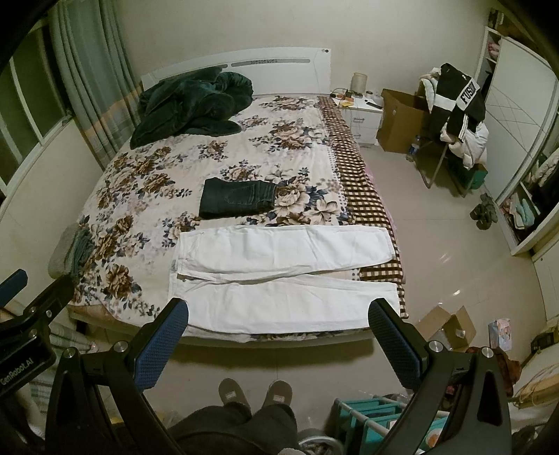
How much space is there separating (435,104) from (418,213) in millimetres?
941

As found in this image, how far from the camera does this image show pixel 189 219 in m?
0.910

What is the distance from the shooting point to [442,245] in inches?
51.66

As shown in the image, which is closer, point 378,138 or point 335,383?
point 335,383

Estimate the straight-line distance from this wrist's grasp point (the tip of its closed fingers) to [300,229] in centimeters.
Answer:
71.8

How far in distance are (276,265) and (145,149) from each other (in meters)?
1.268

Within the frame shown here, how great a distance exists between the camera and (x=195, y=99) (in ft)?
3.485

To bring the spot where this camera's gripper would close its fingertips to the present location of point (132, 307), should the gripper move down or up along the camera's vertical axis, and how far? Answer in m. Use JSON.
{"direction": "down", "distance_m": 0.250}

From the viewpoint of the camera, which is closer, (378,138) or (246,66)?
(246,66)

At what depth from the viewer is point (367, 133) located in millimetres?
1667

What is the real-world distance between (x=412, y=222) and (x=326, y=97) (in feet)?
4.093

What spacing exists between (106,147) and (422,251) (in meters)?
2.613

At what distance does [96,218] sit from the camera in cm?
94.8

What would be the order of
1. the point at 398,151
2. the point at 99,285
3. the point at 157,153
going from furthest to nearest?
the point at 398,151
the point at 157,153
the point at 99,285

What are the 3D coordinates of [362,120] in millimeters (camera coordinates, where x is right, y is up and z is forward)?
(739, 1002, 1548)

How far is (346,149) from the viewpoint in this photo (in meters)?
1.116

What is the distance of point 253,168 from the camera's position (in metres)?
1.056

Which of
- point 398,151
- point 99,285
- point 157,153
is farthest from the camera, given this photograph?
point 398,151

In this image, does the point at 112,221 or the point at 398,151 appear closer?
the point at 112,221

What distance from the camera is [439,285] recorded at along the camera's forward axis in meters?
1.168

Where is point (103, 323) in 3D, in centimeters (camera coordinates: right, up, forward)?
(-79.8, -39.8, 69.6)

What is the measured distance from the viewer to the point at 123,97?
1278 millimetres

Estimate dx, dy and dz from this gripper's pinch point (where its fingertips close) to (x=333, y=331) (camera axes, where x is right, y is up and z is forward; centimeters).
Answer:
(19.2, -28.2, 53.3)

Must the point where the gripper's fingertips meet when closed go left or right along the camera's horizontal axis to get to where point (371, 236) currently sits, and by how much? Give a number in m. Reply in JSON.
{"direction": "right", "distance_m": 0.378}

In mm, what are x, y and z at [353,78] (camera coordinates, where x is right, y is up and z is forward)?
(688, 1417, 1448)

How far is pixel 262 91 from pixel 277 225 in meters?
1.381

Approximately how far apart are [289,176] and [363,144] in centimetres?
123.5
